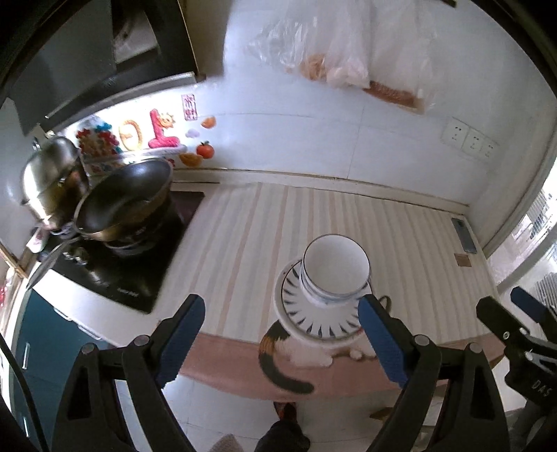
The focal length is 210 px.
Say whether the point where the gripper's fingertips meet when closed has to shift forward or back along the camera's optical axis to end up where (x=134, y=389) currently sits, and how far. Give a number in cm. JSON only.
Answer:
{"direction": "back", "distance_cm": 8.8}

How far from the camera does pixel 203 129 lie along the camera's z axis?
53.8 centimetres

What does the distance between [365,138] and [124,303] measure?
0.75 meters

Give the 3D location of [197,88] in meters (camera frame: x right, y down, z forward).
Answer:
(-0.228, -0.400, 0.436)

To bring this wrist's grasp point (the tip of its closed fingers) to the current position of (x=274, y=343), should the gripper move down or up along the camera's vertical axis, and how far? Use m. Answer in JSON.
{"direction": "down", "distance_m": 0.163}

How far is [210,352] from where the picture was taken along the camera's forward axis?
1.112 feet

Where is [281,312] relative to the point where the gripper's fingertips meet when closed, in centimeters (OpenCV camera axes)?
(-0.1, 10.0, 23.6)

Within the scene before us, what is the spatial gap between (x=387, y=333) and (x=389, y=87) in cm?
47.4

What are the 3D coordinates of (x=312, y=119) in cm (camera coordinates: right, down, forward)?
(8.0, -31.3, 50.2)

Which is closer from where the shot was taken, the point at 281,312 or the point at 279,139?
the point at 281,312

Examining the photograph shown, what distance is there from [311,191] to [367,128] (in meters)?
0.26

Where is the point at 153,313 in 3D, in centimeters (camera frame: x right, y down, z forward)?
(-27.6, 16.3, 37.4)

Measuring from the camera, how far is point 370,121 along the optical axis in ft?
1.57

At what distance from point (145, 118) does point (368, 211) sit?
2.518 ft

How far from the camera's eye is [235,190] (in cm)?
64.1

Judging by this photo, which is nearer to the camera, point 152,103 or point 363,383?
point 363,383

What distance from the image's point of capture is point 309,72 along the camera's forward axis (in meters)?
0.34

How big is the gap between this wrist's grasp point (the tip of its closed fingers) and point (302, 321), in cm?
26.0

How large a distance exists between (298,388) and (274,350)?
8.7cm

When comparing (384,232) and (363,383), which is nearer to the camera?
(363,383)

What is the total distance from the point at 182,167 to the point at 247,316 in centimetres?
54.5

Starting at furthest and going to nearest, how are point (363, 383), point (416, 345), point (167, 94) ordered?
point (167, 94) > point (363, 383) > point (416, 345)

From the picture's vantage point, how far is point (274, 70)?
1.311 ft

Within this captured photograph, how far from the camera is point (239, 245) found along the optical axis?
0.51 m

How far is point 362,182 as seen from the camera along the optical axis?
2.081 feet

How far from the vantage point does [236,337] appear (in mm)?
364

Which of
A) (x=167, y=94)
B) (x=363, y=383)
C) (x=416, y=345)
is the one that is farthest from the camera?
(x=167, y=94)
